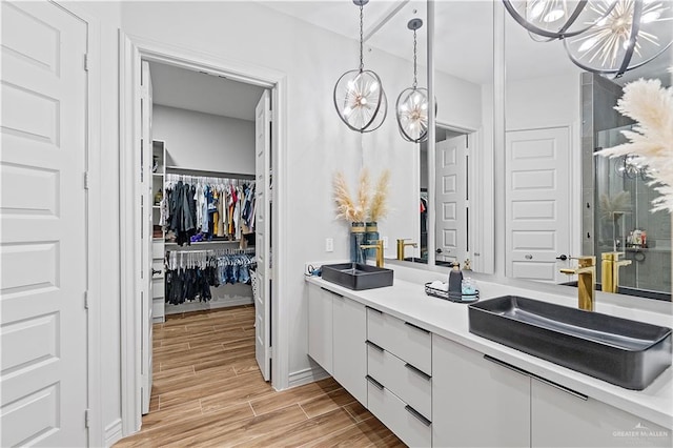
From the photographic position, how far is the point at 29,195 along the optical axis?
60.4 inches

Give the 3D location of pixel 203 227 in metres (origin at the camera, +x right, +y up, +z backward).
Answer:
(-1.90, -0.05, -4.55)

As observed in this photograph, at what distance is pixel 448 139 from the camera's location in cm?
208

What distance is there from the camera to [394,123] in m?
2.60

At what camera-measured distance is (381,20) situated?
8.29 ft

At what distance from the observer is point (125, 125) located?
6.31 feet

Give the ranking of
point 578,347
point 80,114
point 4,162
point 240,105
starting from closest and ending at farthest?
1. point 578,347
2. point 4,162
3. point 80,114
4. point 240,105

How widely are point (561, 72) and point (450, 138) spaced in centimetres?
66

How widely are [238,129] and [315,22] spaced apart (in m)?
2.80

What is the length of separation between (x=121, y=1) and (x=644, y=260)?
299 cm

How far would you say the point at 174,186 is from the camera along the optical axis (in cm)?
445

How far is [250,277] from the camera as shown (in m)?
4.70

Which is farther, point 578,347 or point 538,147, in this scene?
point 538,147

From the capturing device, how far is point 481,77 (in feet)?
6.03

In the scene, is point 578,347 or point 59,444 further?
point 59,444

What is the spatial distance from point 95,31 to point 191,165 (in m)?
2.94

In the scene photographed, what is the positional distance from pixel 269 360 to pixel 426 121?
7.19 feet

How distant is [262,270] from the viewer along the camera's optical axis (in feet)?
8.68

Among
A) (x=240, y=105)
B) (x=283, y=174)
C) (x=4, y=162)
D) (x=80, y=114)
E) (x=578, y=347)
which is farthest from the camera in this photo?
(x=240, y=105)

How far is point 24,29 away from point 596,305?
286 centimetres

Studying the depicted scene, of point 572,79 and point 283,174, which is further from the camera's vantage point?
point 283,174

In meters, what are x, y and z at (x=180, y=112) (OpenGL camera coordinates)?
(-2.24, 1.61, -4.56)

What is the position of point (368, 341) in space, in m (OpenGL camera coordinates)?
(0.19, -0.68, -1.84)
